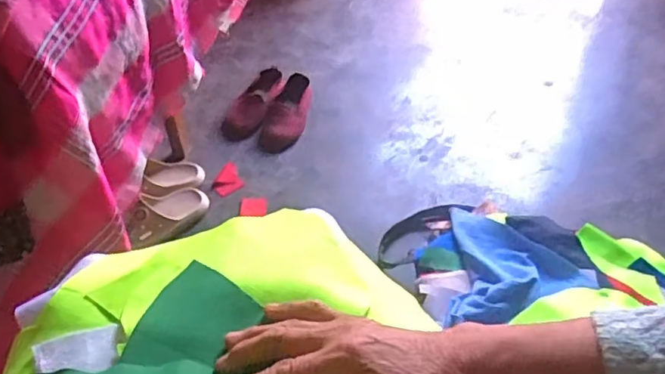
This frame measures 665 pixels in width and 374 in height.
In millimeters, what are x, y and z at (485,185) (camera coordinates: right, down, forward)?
(313, -3, 1254)

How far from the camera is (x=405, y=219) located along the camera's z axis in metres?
1.139

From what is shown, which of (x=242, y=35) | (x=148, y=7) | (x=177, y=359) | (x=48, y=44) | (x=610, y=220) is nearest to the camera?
(x=177, y=359)

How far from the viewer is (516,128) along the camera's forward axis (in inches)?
53.82

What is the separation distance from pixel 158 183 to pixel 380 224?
1.484 feet

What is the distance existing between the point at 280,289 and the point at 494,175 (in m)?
0.919

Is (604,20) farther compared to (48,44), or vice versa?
(604,20)

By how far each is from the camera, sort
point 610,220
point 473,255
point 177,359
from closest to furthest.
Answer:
point 177,359, point 473,255, point 610,220

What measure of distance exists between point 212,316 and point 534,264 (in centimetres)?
67.4

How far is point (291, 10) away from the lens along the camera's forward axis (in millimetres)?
1840

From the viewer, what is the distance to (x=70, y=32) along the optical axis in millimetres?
645

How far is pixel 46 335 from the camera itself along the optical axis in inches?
16.77

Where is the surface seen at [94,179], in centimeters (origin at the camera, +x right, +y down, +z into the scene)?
(-28.4, -0.9, 68.3)

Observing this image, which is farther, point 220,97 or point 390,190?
point 220,97

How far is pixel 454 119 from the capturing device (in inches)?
55.92

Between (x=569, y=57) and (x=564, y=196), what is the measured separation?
1.793ft

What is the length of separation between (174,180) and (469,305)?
63.5cm

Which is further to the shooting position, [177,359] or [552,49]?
[552,49]

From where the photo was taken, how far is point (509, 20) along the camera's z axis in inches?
66.87

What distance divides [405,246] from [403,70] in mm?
664

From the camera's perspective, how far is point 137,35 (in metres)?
0.766

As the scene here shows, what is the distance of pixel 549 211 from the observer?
118.9 centimetres

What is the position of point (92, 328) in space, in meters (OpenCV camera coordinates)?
(-0.176, 0.104, 0.423)
